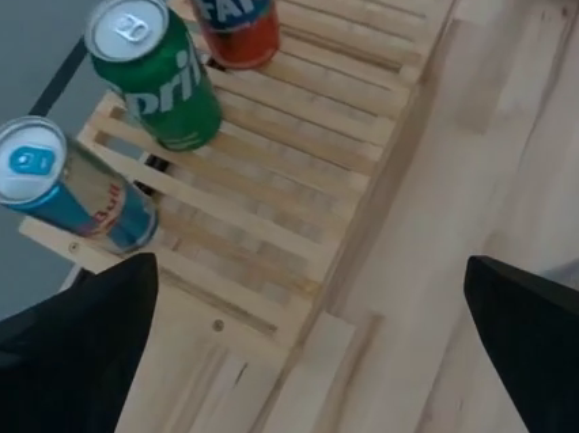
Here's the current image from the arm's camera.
1. Where would you grab the green aluminium can located at [136, 38], its right or left side, to pull it in toward the middle of the image?
Right
2. If you read the photo like a line of English text, does the green aluminium can located at [136, 38] come before or after the middle?
Before
